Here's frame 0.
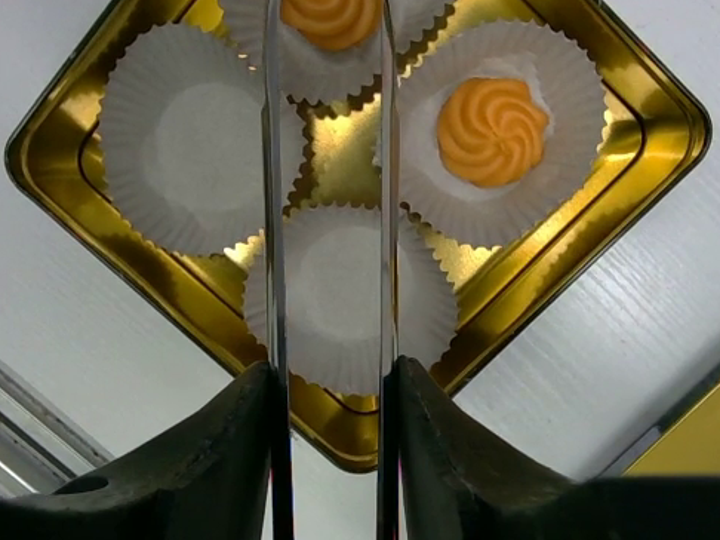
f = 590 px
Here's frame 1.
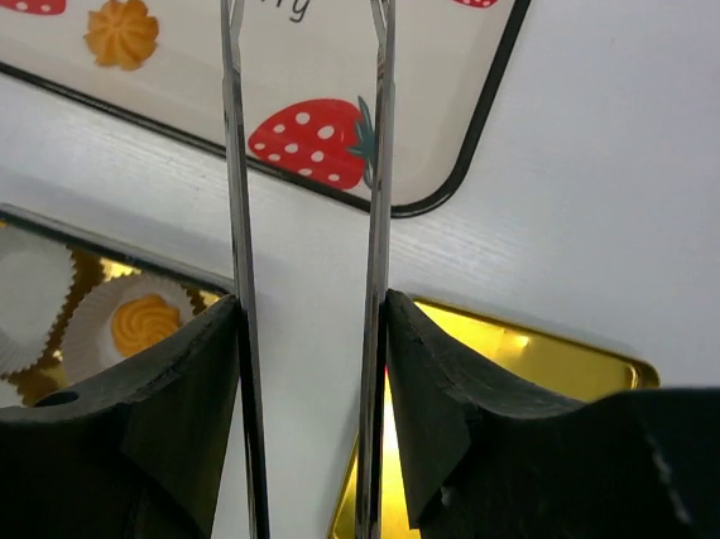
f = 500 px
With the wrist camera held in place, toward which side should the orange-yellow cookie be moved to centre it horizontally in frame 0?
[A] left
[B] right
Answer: [A]
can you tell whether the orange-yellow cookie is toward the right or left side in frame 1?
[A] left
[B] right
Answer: [A]
